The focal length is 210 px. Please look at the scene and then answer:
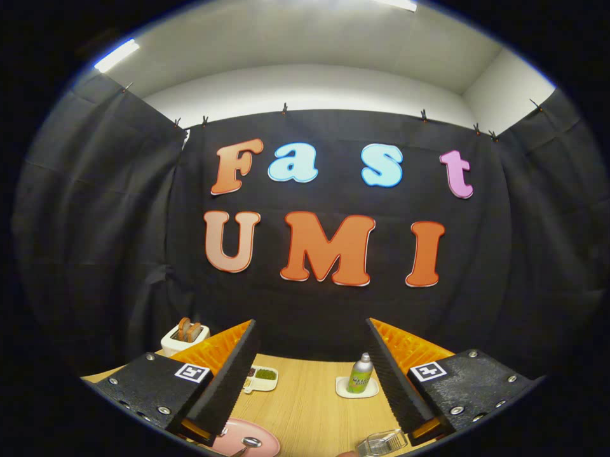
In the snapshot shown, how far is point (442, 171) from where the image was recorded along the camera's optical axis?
71.8cm

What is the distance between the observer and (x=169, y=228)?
3.052 feet

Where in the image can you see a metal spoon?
[248, 444]

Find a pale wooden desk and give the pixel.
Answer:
(308,405)

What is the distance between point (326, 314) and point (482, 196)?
2.993ft

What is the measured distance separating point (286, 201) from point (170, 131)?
942 millimetres

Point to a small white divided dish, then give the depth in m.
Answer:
(260,382), 0.466 m

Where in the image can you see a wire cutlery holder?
[382, 442]

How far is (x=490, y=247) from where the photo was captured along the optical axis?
64.5 centimetres

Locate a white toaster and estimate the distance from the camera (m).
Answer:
[184, 336], 0.469 m

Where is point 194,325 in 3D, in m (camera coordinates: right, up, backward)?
(-0.363, -0.354, -0.532)

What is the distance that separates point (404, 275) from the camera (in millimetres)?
720

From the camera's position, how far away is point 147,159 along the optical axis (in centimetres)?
81.7

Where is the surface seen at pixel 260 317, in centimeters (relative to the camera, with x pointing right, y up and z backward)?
(-19.8, -44.0, -81.0)

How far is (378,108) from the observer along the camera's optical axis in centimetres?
97.6

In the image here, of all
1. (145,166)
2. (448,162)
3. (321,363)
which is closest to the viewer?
(321,363)

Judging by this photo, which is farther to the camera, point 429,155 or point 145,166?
point 145,166

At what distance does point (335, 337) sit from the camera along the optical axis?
2.434 feet

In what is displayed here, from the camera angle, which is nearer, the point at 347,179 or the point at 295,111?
the point at 347,179

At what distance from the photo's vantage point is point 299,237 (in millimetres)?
803

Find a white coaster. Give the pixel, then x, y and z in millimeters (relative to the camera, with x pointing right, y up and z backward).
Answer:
(344, 390), at (115, -578, -447)

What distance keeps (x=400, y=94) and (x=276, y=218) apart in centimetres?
121.5

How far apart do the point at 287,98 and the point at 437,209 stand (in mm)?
1123
